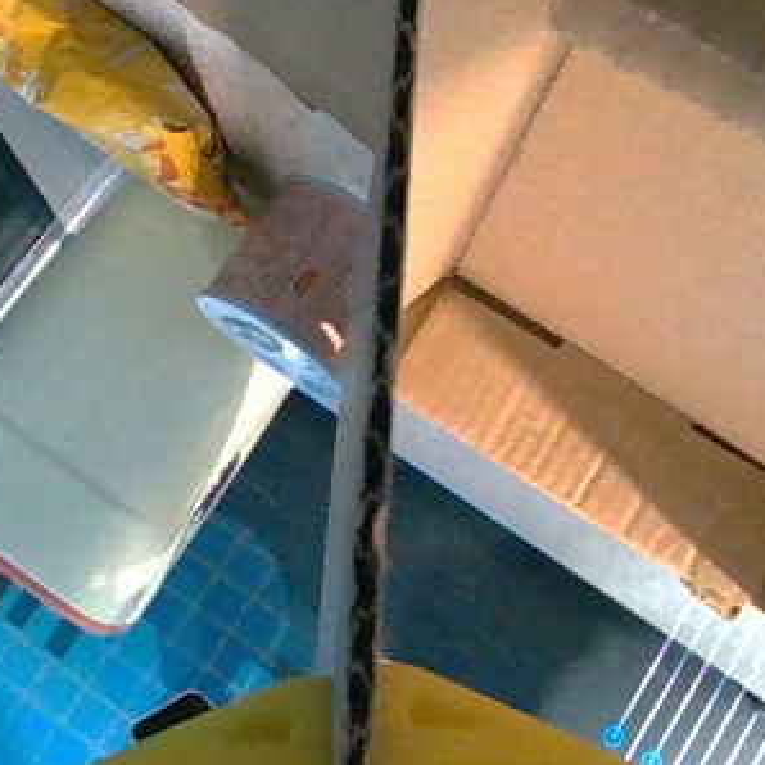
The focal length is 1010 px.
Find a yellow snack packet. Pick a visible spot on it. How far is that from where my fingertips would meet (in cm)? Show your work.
Where the fingertips would meet: at (349, 722), depth ≈ 9.3 cm
Yellow snack packet: at (60, 44), depth ≈ 36.9 cm
Forward = object depth − fingertip depth = 36.9 − 9.3 = 27.6 cm
Right of the fingertips ≈ -10.3 cm
Down from the fingertips ≈ -14.7 cm
Total distance = √(forward² + right² + down²) = √(27.6² + (-10.3)² + (-14.7)²) = 32.9 cm
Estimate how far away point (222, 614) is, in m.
0.86
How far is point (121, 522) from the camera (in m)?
0.44
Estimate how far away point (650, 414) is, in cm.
36.3
